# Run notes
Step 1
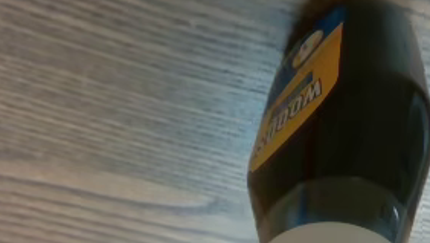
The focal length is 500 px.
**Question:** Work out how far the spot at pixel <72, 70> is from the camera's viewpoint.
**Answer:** 7.7 inches.

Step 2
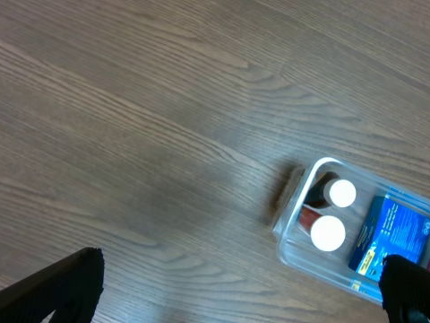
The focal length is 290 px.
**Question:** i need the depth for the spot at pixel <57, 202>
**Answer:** 16.2 inches.

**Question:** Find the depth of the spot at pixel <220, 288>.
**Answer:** 16.2 inches.

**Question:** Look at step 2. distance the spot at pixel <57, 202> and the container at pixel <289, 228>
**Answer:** 12.2 inches.

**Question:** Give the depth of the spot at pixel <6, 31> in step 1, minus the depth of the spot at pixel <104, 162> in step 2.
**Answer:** -8.6 inches.

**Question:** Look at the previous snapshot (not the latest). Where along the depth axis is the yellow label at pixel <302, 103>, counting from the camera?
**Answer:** 4.7 inches.

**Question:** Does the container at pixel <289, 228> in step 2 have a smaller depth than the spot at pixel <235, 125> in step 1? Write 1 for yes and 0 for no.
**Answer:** 0

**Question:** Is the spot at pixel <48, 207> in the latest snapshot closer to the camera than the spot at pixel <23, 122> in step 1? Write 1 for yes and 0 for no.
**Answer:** 0

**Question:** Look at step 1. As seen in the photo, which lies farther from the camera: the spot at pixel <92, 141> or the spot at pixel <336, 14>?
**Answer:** The spot at pixel <92, 141>.

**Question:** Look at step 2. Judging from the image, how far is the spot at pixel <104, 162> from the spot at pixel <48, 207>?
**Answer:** 3.7 inches.

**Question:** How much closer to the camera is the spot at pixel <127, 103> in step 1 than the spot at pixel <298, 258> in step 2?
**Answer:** 8.3 inches.

